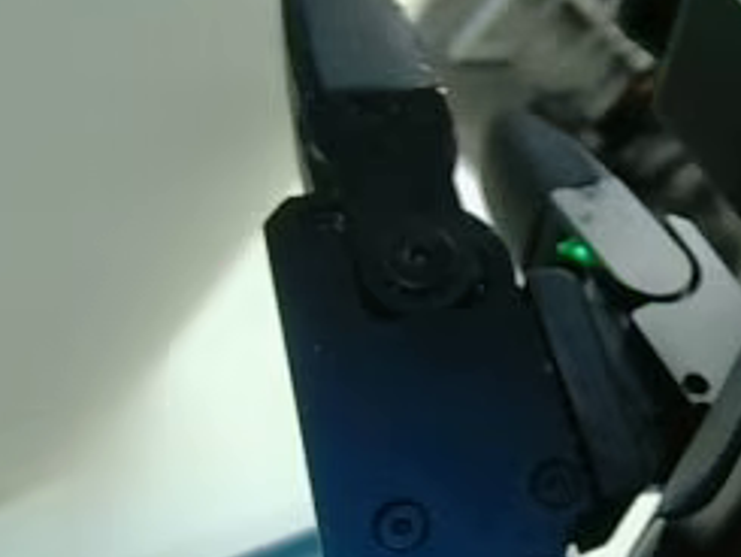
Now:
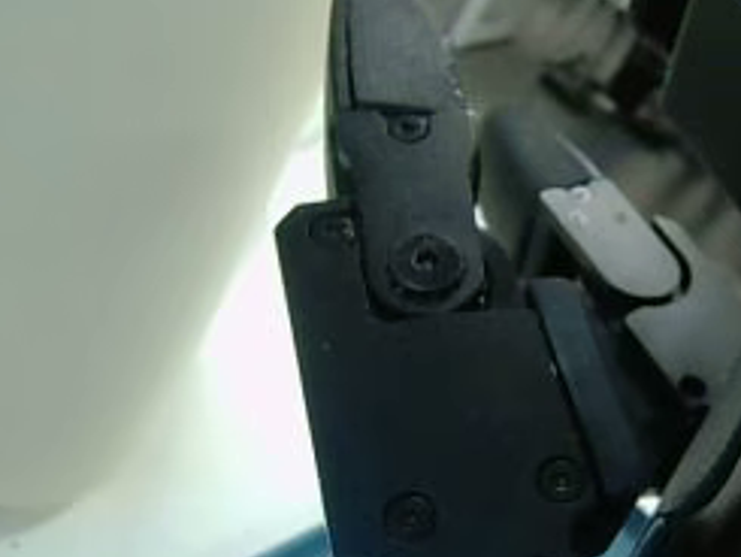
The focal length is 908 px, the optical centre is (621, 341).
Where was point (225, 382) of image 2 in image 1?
[196, 384]
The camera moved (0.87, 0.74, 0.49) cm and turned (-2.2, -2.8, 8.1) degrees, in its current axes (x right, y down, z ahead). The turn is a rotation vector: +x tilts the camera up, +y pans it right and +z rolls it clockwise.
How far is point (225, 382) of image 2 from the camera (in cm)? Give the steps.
In image 1: (196, 384)
Lens distortion: small
Corrected for the turn = (196, 384) rotated by (2.2, 2.8, -8.1) degrees = (257, 404)
Parallax in x = 257 - 225 = 32 px
Pixels from centre = 257 - 621 = -364 px
Depth = (focal length · move right - pixels from centre · move ahead) / parallax = (908 · 0.87 - (-364) · 0.49) / 32 = (789.96 - (-178.36)) / 32 = 968.32 / 32 = 30.3 cm
